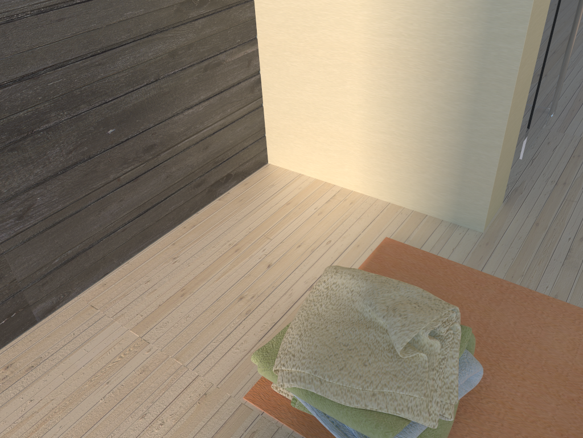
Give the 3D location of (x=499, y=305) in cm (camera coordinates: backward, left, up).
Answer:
(-136, -56, -23)

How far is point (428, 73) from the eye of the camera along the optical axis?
146 centimetres

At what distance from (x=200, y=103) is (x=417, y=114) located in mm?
693

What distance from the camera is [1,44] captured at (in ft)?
3.61

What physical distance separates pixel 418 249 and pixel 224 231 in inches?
25.1

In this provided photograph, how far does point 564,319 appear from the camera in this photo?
4.32 ft

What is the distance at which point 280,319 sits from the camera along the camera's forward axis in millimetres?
1367

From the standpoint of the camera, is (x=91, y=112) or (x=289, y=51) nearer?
(x=91, y=112)

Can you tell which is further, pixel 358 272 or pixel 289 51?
pixel 289 51

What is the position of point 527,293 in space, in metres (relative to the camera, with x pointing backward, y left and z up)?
(-1.40, -0.65, -0.21)

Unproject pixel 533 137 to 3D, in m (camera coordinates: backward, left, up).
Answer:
(-2.03, -0.97, 0.33)

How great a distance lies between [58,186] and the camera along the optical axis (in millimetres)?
1318

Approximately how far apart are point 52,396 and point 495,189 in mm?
1352

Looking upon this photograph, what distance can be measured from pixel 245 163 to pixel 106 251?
65 centimetres

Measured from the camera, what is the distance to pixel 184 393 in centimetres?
119

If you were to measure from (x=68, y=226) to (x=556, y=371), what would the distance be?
129cm

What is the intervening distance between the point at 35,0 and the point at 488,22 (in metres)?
1.09

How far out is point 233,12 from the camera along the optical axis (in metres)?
1.64

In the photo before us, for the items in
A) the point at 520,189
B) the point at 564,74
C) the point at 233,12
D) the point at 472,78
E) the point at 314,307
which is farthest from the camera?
the point at 564,74

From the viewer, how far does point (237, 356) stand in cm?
127

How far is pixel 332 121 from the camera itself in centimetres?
176

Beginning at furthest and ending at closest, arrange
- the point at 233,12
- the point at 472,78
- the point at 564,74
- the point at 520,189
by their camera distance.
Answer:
the point at 564,74 → the point at 520,189 → the point at 233,12 → the point at 472,78

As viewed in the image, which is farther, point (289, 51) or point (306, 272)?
point (289, 51)
